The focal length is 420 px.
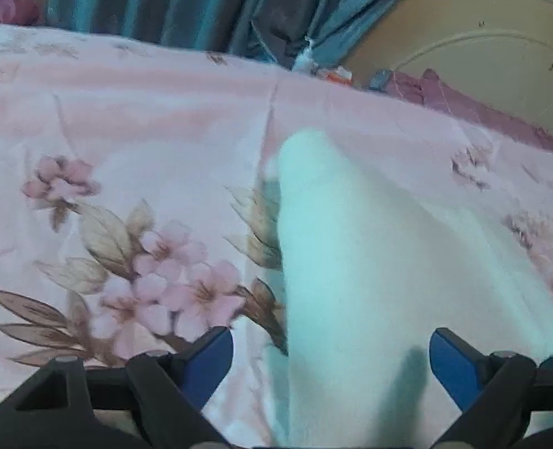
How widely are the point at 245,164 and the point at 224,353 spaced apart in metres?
0.190

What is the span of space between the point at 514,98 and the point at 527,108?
100 mm

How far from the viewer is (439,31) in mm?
1403

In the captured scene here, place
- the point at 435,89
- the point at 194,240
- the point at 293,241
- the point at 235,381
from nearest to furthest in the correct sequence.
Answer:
1. the point at 235,381
2. the point at 293,241
3. the point at 194,240
4. the point at 435,89

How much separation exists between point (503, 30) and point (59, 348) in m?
1.799

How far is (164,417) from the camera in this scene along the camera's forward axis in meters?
0.072

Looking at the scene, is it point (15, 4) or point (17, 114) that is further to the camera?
point (15, 4)

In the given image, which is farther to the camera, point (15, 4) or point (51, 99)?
point (15, 4)

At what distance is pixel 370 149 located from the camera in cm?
37.8

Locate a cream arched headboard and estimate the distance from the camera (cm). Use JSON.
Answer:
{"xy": [498, 43], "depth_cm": 142.4}

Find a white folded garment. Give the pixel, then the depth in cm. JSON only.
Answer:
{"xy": [353, 260], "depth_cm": 17.8}

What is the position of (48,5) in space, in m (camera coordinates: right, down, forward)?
(-0.860, -0.790, 1.197)

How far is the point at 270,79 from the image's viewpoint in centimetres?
41.5

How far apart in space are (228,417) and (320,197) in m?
0.119

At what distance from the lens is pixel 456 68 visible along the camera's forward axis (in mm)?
1510

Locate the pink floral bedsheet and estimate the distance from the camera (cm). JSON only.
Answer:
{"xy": [92, 148], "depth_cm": 26.0}

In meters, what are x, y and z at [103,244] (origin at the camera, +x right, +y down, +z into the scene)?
(-0.092, 0.010, 0.208)

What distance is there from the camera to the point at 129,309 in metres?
0.185

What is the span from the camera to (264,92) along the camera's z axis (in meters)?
0.388

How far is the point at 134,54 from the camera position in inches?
14.93
